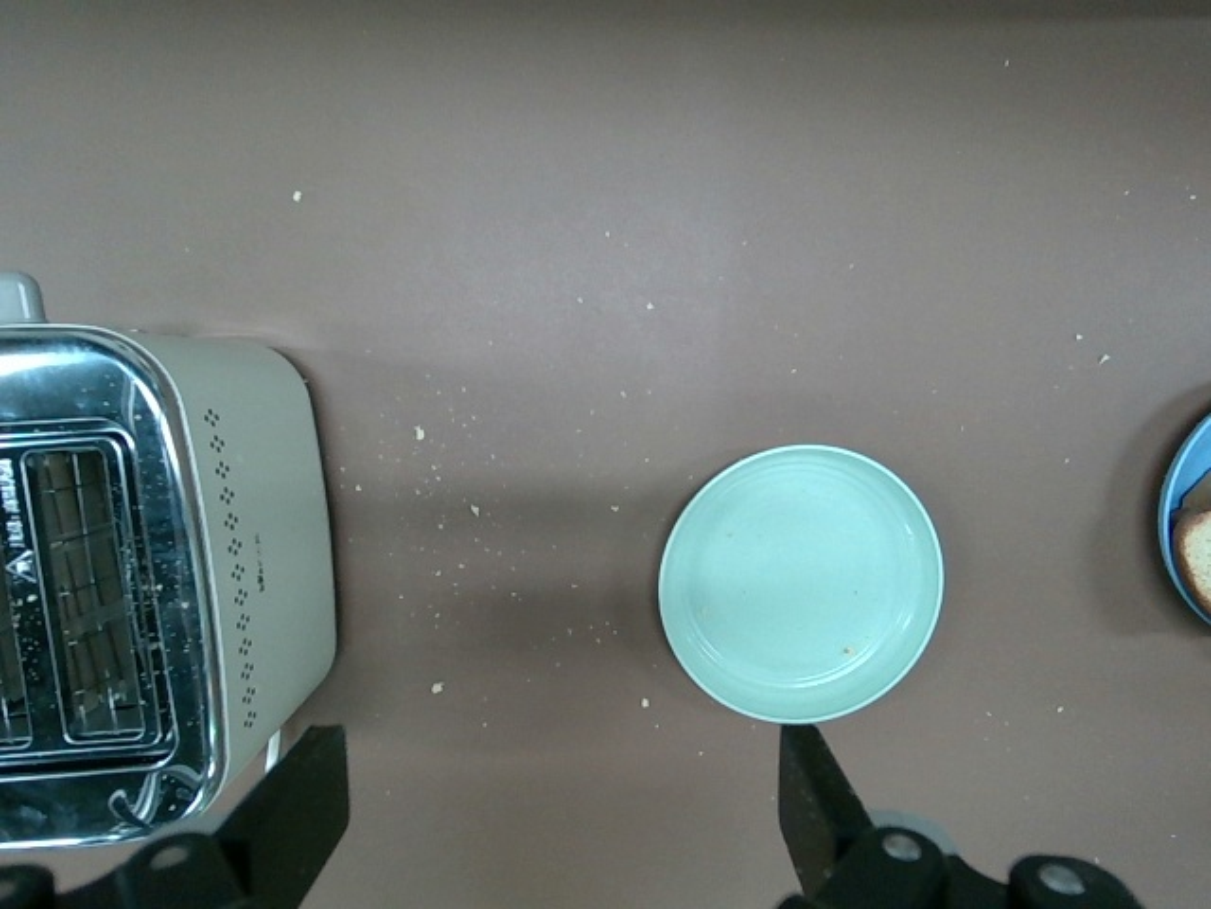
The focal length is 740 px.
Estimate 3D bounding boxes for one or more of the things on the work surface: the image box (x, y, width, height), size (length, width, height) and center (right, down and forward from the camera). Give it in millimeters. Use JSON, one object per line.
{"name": "blue plate", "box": [658, 445, 286, 278], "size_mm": [195, 194, 16], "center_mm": [138, 94, 519]}

